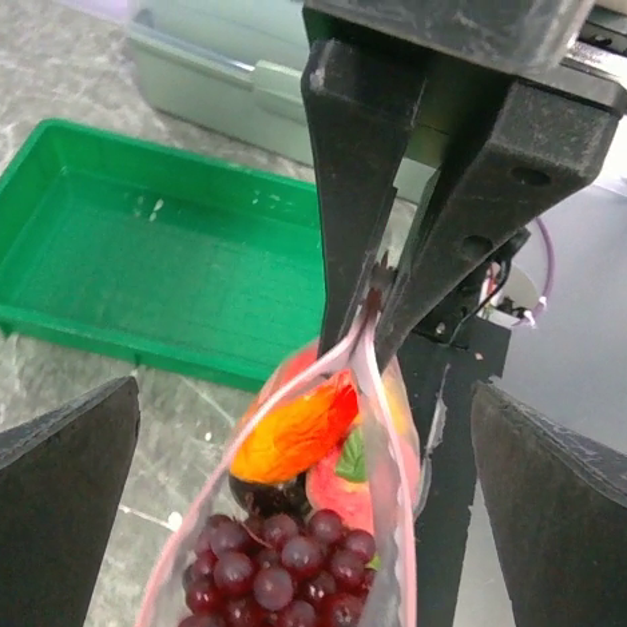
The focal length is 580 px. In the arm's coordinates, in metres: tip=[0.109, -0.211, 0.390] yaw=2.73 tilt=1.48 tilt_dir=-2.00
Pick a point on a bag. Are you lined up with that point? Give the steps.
Bag: pixel (286, 560)
Going straight down, the gripper lands at: (253, 554)
Offset right in the image ~ 0.017 m
Offset up in the image ~ -0.004 m
Image right, in the arm's axes = (cos(yaw), sin(yaw)) = (cos(2.73), sin(2.73)) = (-0.916, 0.400)
Image up, in the arm's axes = (-sin(yaw), cos(yaw)) = (-0.400, -0.916)
Move = offset right * image right + offset up * image up = 0.017 * (-0.916, 0.400) + (-0.004) * (-0.400, -0.916) = (-0.014, 0.010) m
New position = tip + move = (0.109, -0.211) + (-0.014, 0.010) = (0.095, -0.201) m
Length of the move = sqrt((-0.014)**2 + 0.010**2) = 0.017 m
Lined up (within 0.02 m)? 0.017 < 0.02, so yes
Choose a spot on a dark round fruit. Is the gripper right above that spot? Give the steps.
Dark round fruit: pixel (234, 564)
Going straight down, the gripper lands at: (253, 554)
Offset right in the image ~ -0.009 m
Offset up in the image ~ -0.006 m
Image right, in the arm's axes = (cos(yaw), sin(yaw)) = (cos(2.73), sin(2.73)) = (-0.916, 0.400)
Image up, in the arm's axes = (-sin(yaw), cos(yaw)) = (-0.400, -0.916)
Move = offset right * image right + offset up * image up = -0.009 * (-0.916, 0.400) + (-0.006) * (-0.400, -0.916) = (0.011, 0.002) m
New position = tip + move = (0.109, -0.211) + (0.011, 0.002) = (0.120, -0.209) m
Length of the move = sqrt(0.011**2 + 0.002**2) = 0.011 m
Lined up (within 0.02 m)? 0.011 < 0.02, so yes
